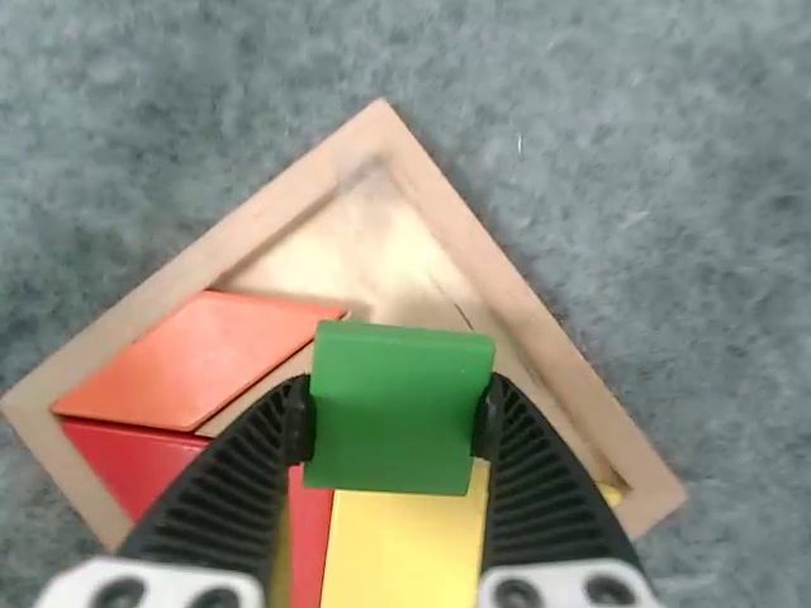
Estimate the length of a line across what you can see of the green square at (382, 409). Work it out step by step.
Real span ≈ 3.3 cm
Endpoints: (313, 403), (475, 417)
Apparent span = √((475 - 313)² + (417 - 403)²) = 163 px
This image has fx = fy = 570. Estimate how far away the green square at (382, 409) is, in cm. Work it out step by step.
Depth = focal length × real span / apparent span = 570 × 3.3 / 163 = 11.5 cm
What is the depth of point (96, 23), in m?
0.169
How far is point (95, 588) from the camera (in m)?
0.072
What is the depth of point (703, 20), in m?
0.161
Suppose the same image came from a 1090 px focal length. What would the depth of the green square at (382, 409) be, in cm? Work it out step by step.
Depth = focal length × real span / apparent span = 1090 × 3.3 / 163 = 22.1 cm
